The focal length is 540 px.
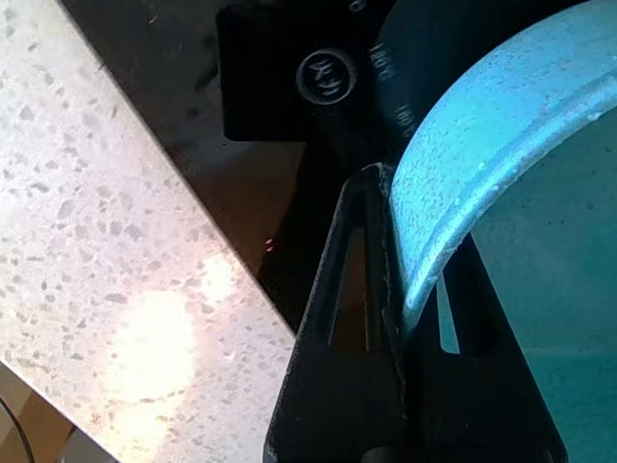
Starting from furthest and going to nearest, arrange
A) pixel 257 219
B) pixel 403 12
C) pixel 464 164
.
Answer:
pixel 257 219 → pixel 403 12 → pixel 464 164

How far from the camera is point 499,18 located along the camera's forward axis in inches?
4.76

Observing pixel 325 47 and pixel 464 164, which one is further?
pixel 325 47

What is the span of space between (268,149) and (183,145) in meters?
0.022

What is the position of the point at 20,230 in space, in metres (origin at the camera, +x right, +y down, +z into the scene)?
(-0.081, 0.000, 0.155)

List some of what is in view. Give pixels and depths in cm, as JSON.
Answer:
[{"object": "black stovetop", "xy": [148, 13], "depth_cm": 12.3}]

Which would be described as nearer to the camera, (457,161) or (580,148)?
(457,161)

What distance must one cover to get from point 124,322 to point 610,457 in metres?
0.145

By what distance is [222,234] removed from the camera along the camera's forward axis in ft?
0.516

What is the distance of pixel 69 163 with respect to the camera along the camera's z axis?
0.146m

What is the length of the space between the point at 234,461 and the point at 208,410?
33 mm

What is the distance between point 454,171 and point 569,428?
10.5cm

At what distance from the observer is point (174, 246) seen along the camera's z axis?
0.523 ft

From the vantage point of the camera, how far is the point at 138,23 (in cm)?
12.4

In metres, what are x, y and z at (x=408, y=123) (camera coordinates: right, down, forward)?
(0.026, -0.027, 0.136)

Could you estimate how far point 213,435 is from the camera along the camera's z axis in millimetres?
202

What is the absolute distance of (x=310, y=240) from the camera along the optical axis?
6.26 inches

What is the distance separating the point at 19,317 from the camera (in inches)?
6.70
